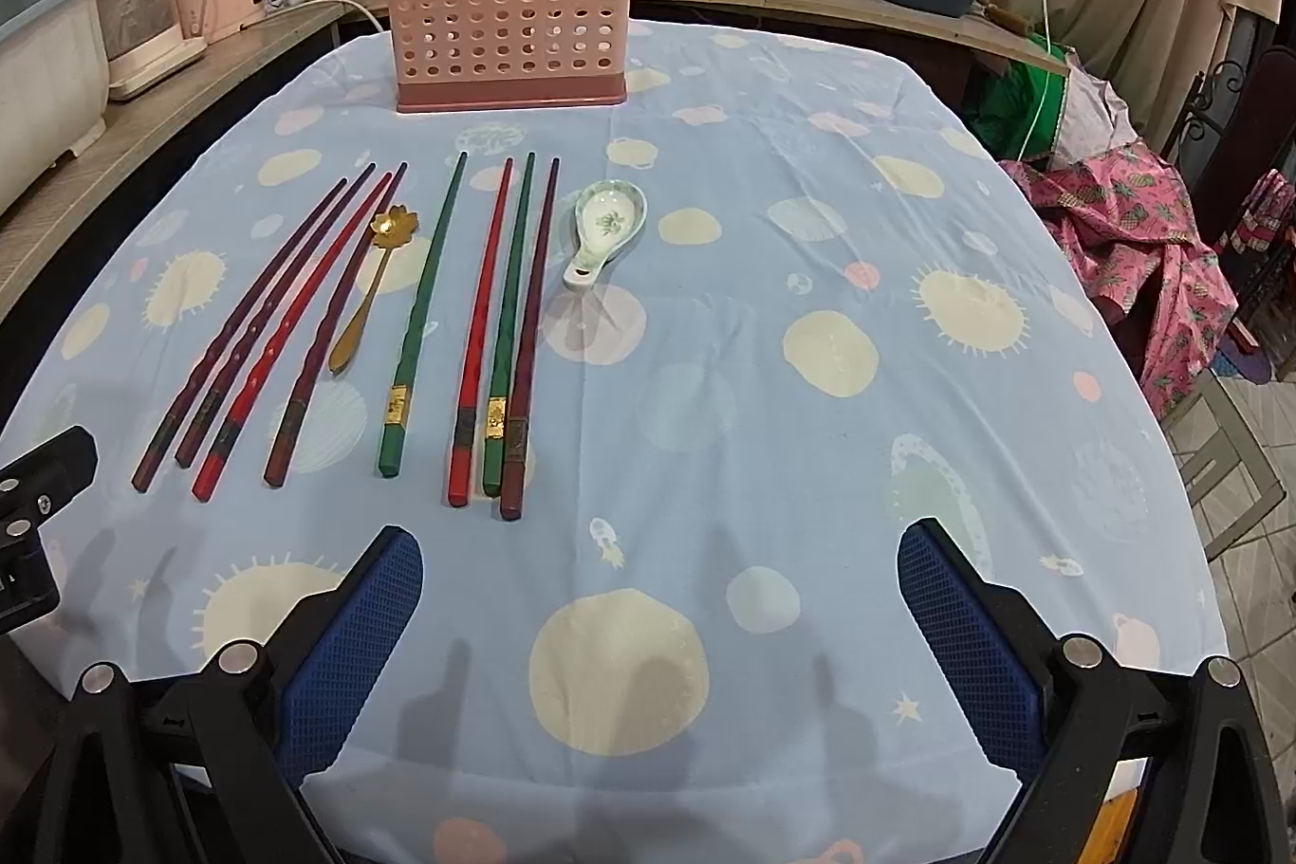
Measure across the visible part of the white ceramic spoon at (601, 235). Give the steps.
Physical size ≈ 3.2 cm
Edge pixels: (572, 231), (634, 240)
Size in pixels = √((634 − 572)² + (240 − 231)²) = 63 px
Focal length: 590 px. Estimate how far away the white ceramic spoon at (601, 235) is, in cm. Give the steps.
Distance = focal length × physical size ÷ size in pixels = 590 × 3.2 ÷ 63 = 30.0 cm
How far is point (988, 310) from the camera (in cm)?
28.0
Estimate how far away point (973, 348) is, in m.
0.261
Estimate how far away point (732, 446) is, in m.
0.218
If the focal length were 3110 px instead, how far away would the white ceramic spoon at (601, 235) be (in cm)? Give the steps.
Distance = focal length × physical size ÷ size in pixels = 3110 × 3.2 ÷ 63 = 158.0 cm
